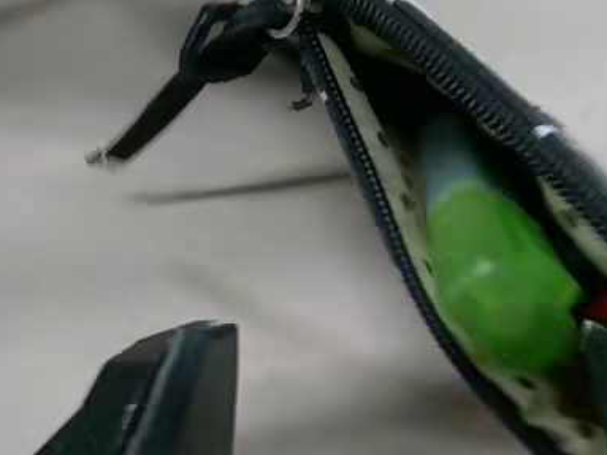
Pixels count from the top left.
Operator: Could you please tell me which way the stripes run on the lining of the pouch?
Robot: The visible lining isn't striped; it has dark spots on a pale background.
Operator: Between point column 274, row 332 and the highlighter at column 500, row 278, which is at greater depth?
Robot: point column 274, row 332
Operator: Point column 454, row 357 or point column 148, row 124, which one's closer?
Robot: point column 454, row 357
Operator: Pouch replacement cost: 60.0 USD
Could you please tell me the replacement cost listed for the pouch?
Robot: The listed replacement cost is 60.0 USD.
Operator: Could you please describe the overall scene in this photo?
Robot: An open zippered pouch lies on a pale surface, with a rounded object visible inside it. A dark strap extends from the end of the pouch near the top. Part of a dark gripper shows at the lower left.
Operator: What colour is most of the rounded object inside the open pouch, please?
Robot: It is mostly bright green.
